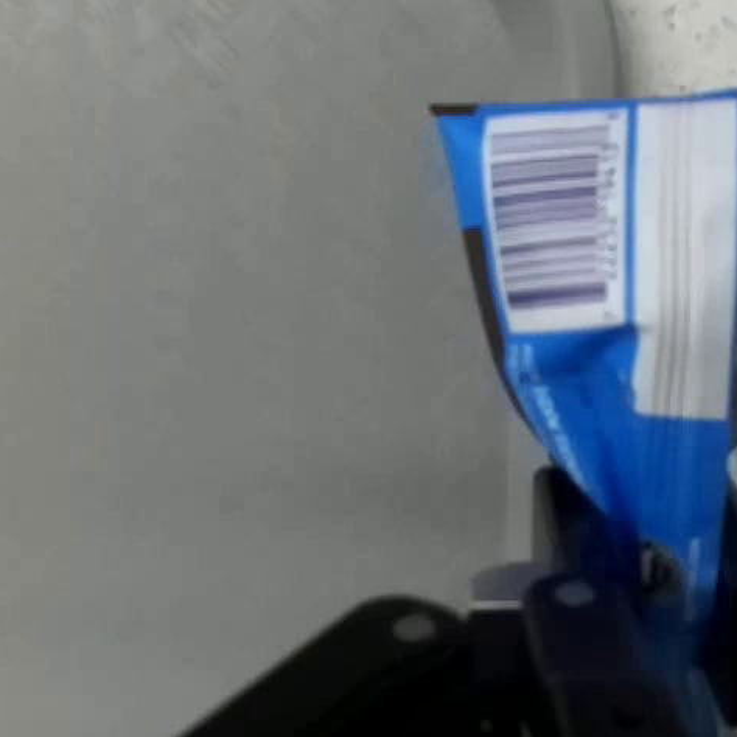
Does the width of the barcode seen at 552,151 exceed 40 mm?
No
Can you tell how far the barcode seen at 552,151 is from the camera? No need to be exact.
Maybe 14 cm.
